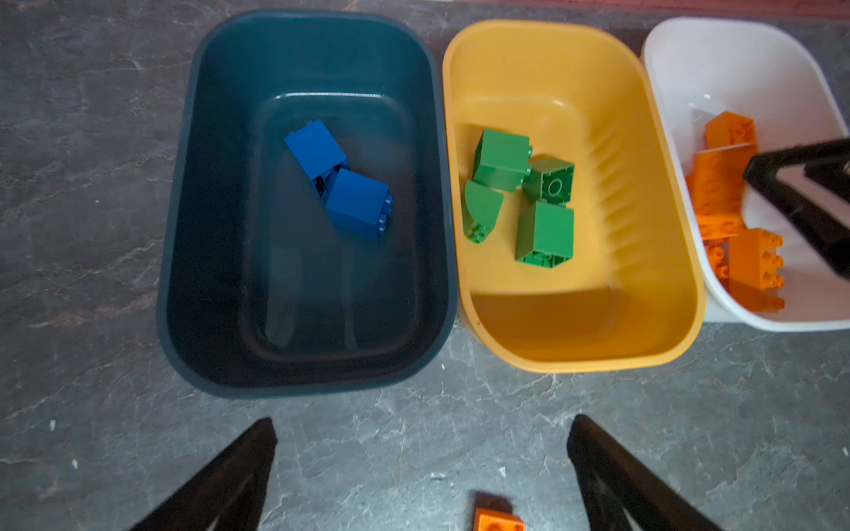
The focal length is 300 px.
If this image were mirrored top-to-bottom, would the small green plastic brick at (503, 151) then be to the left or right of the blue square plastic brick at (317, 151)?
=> right
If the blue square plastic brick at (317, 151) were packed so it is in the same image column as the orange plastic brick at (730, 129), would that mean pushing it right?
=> yes
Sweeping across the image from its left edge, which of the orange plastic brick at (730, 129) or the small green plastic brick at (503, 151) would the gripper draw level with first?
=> the small green plastic brick
